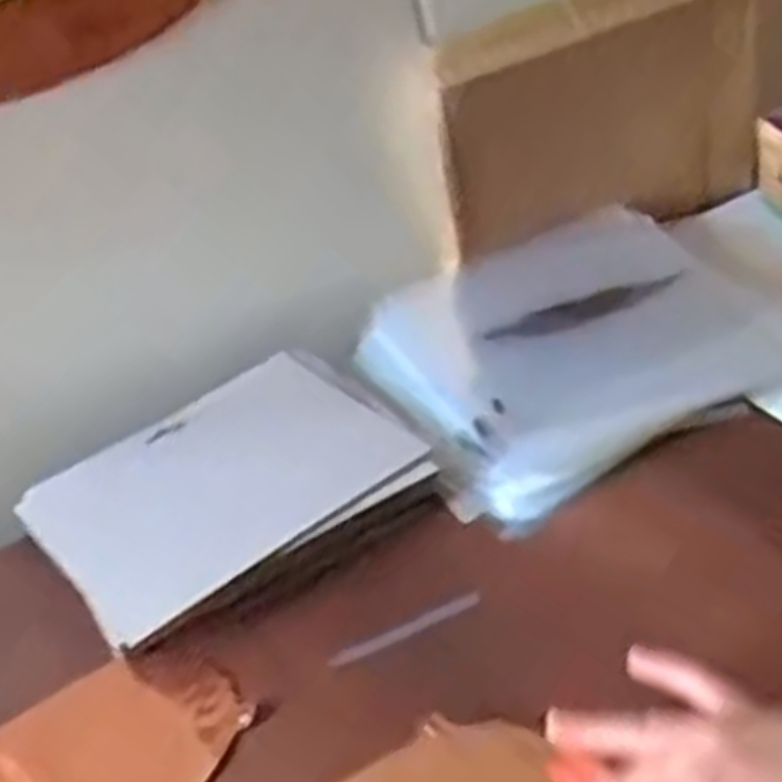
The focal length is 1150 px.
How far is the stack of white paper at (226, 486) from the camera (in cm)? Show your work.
Opposite edges: (67, 580), (388, 408)
Real size ≈ 21.5 cm
Size in pixels = sqrt((388 - 67)^2 + (580 - 408)^2) = 364 px
Distance from the camera = focal length * real size / size in pixels = 1150 * 21.5 / 364 = 67.9 cm
